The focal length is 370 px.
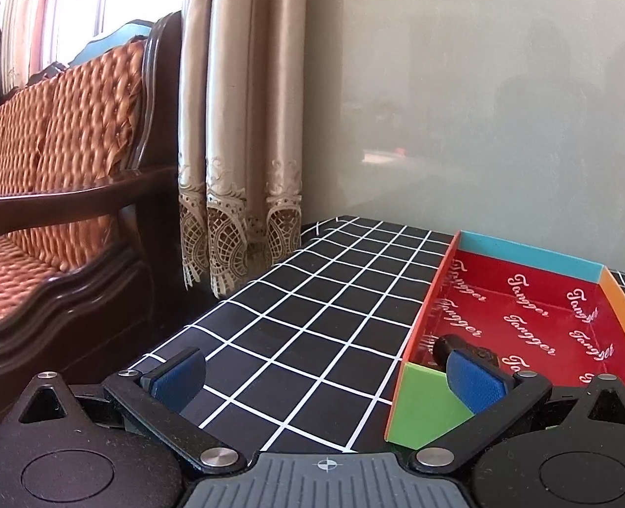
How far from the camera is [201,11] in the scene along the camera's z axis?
1.475ft

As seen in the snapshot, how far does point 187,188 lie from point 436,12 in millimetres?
474

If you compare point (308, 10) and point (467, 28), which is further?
point (308, 10)

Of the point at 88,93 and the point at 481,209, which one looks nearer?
the point at 481,209

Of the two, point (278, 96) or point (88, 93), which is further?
point (88, 93)

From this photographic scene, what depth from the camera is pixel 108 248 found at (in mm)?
590

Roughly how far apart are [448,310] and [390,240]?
0.590 feet

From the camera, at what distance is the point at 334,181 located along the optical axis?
2.036ft

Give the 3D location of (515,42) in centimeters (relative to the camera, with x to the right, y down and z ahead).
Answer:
(29.4, -31.4, 41.4)

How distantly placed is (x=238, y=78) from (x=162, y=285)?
389mm

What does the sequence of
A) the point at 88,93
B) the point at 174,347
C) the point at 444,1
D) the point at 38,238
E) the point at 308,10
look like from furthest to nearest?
the point at 38,238 > the point at 88,93 > the point at 308,10 > the point at 444,1 > the point at 174,347

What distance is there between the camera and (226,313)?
28.8 centimetres

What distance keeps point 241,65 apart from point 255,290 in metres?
0.350

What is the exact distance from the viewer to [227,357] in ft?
0.779

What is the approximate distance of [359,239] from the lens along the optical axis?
468 millimetres

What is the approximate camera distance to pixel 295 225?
1.975ft

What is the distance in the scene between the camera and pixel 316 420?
189 millimetres

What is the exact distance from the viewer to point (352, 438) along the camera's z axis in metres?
0.177

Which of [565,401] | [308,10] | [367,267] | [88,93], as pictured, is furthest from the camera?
[88,93]

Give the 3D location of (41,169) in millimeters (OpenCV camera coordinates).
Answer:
(-714, -225, 756)

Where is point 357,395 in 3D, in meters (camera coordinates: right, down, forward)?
(0.026, 0.085, 0.209)

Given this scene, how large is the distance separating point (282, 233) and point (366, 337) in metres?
0.353

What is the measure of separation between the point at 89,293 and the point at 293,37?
0.523 metres
